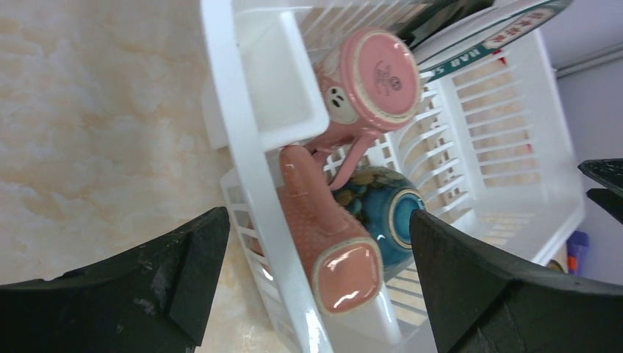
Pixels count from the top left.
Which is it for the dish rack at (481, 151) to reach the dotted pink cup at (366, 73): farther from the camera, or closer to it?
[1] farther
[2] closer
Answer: [2]
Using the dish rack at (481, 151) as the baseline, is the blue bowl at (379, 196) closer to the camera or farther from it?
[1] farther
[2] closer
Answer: [2]
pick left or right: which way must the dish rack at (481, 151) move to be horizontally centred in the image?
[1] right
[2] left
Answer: [2]
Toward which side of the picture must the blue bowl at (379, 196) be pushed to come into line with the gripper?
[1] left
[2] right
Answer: [1]
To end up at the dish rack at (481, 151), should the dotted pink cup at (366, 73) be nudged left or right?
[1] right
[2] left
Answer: [1]
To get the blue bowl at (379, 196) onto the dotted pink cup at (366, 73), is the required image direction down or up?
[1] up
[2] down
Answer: [1]
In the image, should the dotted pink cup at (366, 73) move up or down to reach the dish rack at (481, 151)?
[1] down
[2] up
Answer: [1]
